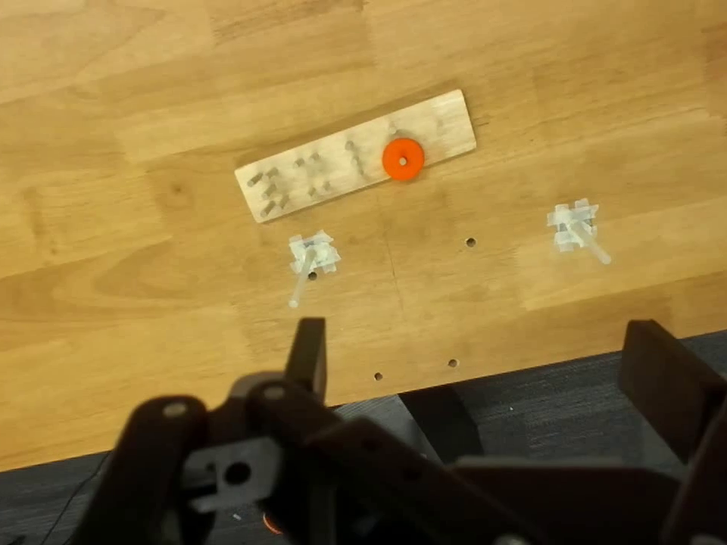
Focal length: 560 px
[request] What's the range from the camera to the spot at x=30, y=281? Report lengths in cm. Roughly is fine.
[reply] Looks like 56cm.
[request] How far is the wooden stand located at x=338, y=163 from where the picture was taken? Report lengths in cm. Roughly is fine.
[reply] About 50cm from the camera.
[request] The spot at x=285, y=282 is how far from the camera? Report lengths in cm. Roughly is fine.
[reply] The camera is 56cm from the spot at x=285, y=282.
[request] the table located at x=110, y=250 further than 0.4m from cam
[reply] Yes.
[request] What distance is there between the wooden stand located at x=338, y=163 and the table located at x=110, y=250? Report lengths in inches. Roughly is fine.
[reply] ~10in
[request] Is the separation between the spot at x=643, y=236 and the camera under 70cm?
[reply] Yes.
